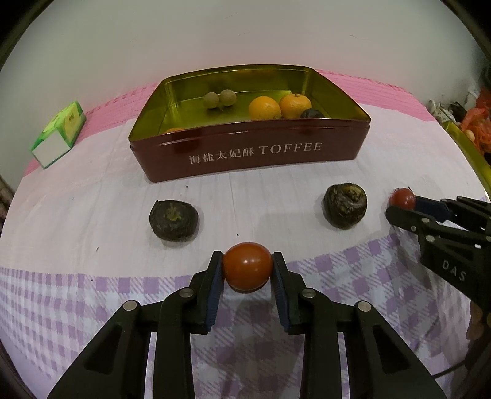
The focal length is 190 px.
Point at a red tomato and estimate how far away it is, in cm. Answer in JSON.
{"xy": [247, 266], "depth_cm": 9.9}
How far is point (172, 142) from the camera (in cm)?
13.4
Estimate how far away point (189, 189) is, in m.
0.16
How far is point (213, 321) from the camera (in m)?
0.07
